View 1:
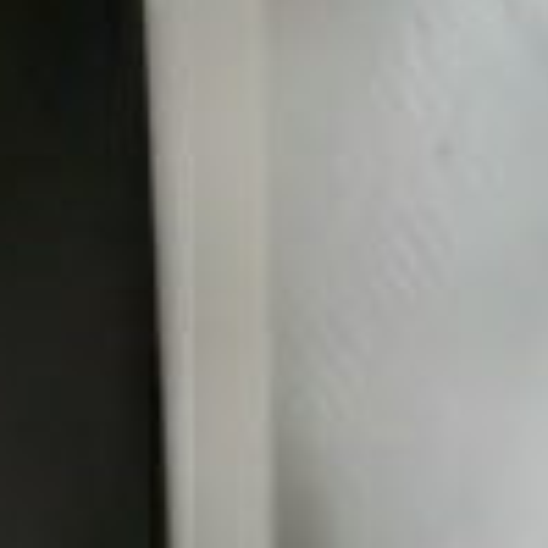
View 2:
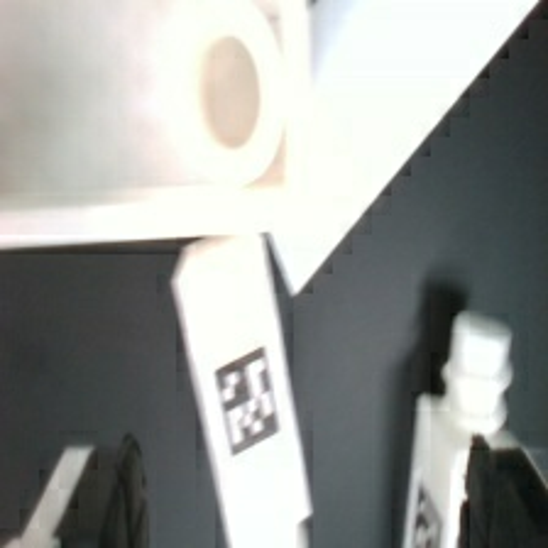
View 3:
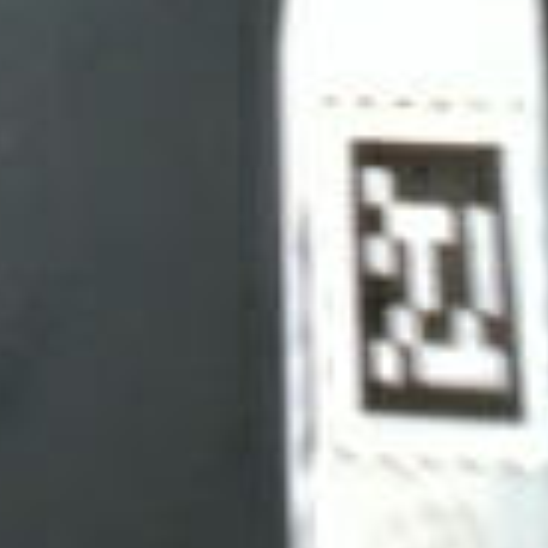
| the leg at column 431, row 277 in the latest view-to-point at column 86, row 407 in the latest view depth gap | 2.3 cm |
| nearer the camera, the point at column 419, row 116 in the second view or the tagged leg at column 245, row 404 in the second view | the tagged leg at column 245, row 404 in the second view |
